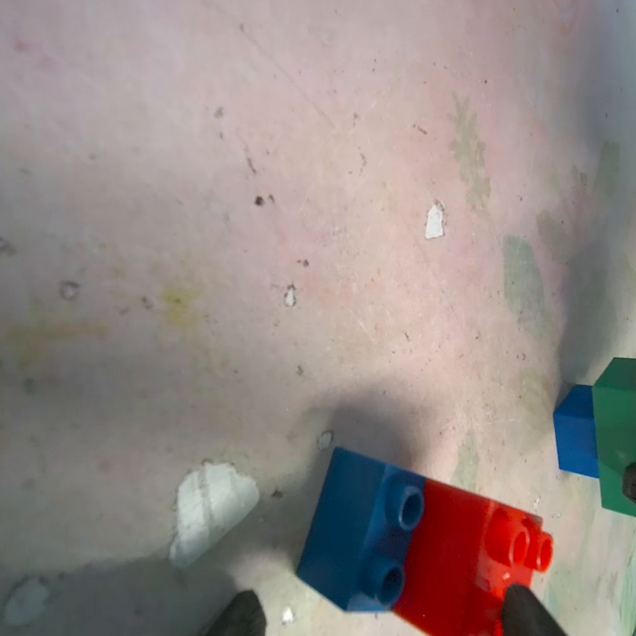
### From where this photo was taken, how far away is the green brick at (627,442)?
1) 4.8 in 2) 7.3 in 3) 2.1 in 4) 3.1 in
2) 7.3 in

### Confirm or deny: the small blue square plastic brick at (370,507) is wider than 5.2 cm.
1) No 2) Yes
1) No

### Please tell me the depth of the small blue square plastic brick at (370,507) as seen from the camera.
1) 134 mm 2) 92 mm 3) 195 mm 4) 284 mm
2) 92 mm

